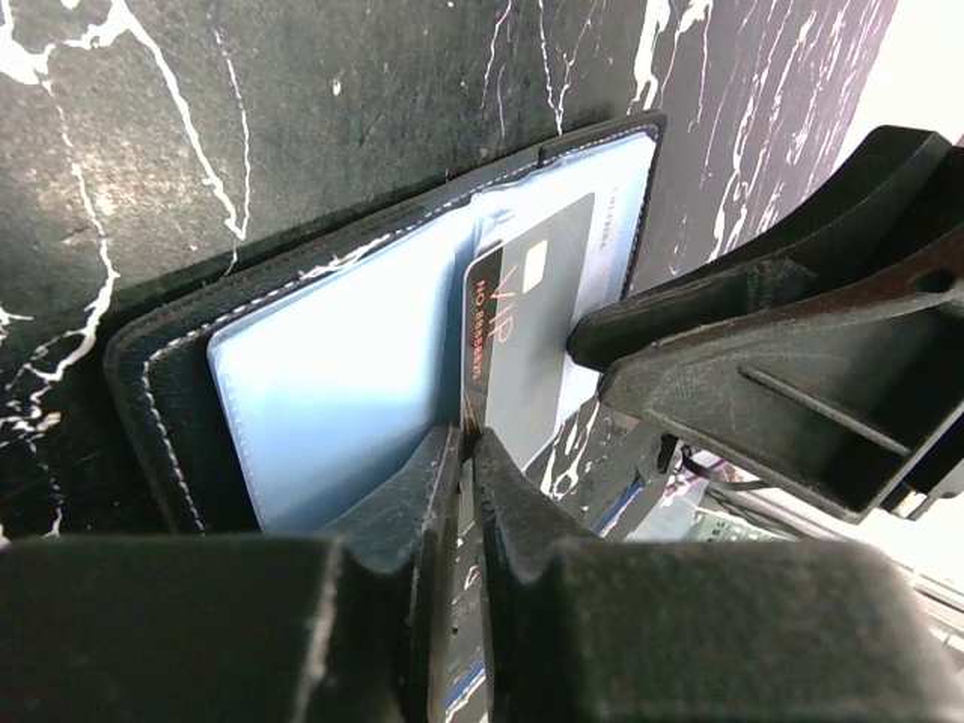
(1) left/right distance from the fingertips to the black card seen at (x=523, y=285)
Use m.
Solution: Roughly 0.014 metres right.
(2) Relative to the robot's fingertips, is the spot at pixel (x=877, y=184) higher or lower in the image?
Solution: The spot at pixel (x=877, y=184) is higher in the image.
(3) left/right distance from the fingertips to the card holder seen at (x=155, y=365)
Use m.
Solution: Roughly 0.039 metres left.
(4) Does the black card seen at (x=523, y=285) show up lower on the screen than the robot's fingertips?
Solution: No.
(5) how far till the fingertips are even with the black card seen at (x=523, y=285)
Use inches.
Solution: Roughly 0.9 inches.
